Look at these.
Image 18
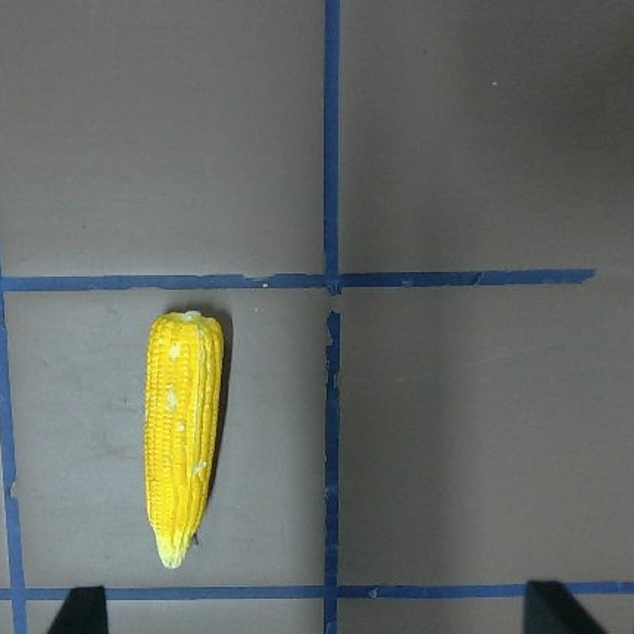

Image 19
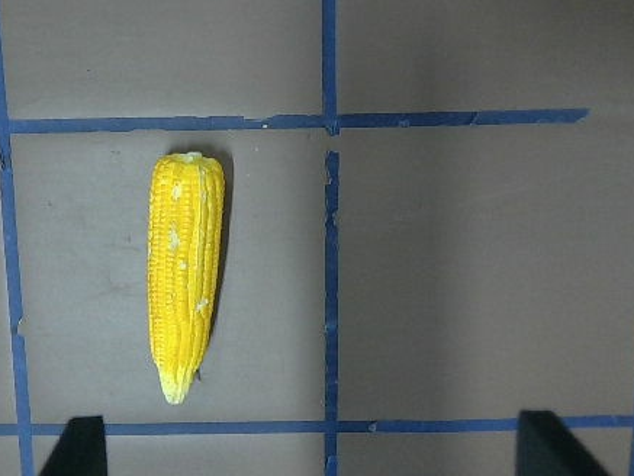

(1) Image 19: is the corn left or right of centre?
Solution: Left.
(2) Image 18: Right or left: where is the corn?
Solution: Left.
